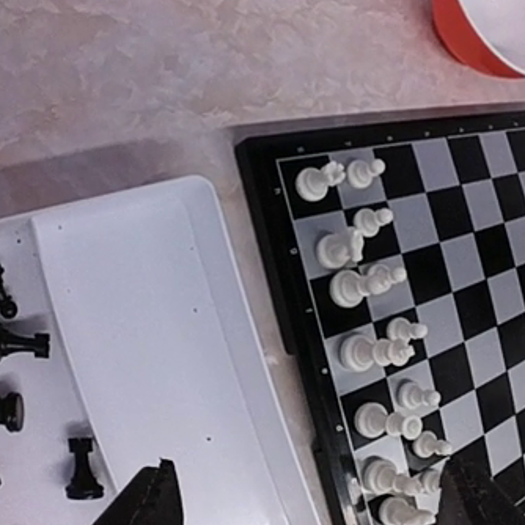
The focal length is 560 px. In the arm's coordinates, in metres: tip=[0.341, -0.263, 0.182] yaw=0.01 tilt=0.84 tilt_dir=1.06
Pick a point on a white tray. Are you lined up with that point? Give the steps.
White tray: pixel (128, 274)
Spot straight below the gripper: (127, 410)
Offset right in the picture ~ 0.000 m
Offset up in the picture ~ 0.063 m
Picture right, in the arm's axes = (cos(yaw), sin(yaw)) = (cos(0.01), sin(0.01)) = (1.000, 0.010)
Picture up, in the arm's axes = (-sin(yaw), cos(yaw)) = (-0.010, 1.000)
Move = offset right * picture right + offset up * picture up = 0.000 * (1.000, 0.010) + 0.063 * (-0.010, 1.000) = (-0.001, 0.063) m
Target = tip + move = (0.341, -0.263) + (-0.001, 0.063) = (0.340, -0.200) m
Length of the move = sqrt((-0.001)**2 + 0.063**2) = 0.063 m
Lined up (within 0.02 m)? 0.063 >= 0.02, so no
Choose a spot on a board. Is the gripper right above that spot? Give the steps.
Board: pixel (486, 234)
Spot straight below the gripper: (127, 410)
Offset right in the picture ~ 0.223 m
Offset up in the picture ~ 0.100 m
Picture right, in the arm's axes = (cos(yaw), sin(yaw)) = (cos(0.01), sin(0.01)) = (1.000, 0.010)
Picture up, in the arm's axes = (-sin(yaw), cos(yaw)) = (-0.010, 1.000)
Move = offset right * picture right + offset up * picture up = 0.223 * (1.000, 0.010) + 0.100 * (-0.010, 1.000) = (0.222, 0.102) m
Target = tip + move = (0.341, -0.263) + (0.222, 0.102) = (0.563, -0.161) m
Length of the move = sqrt(0.222**2 + 0.102**2) = 0.244 m
Lined up (within 0.02 m)? 0.244 >= 0.02, so no
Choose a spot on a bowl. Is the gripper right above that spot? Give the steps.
Bowl: pixel (494, 14)
Spot straight below the gripper: (127, 410)
Offset right in the picture ~ 0.258 m
Offset up in the picture ~ 0.279 m
Picture right, in the arm's axes = (cos(yaw), sin(yaw)) = (cos(0.01), sin(0.01)) = (1.000, 0.010)
Picture up, in the arm's axes = (-sin(yaw), cos(yaw)) = (-0.010, 1.000)
Move = offset right * picture right + offset up * picture up = 0.258 * (1.000, 0.010) + 0.279 * (-0.010, 1.000) = (0.255, 0.282) m
Target = tip + move = (0.341, -0.263) + (0.255, 0.282) = (0.596, 0.019) m
Length of the move = sqrt(0.255**2 + 0.282**2) = 0.380 m
Lined up (within 0.02 m)? 0.380 >= 0.02, so no
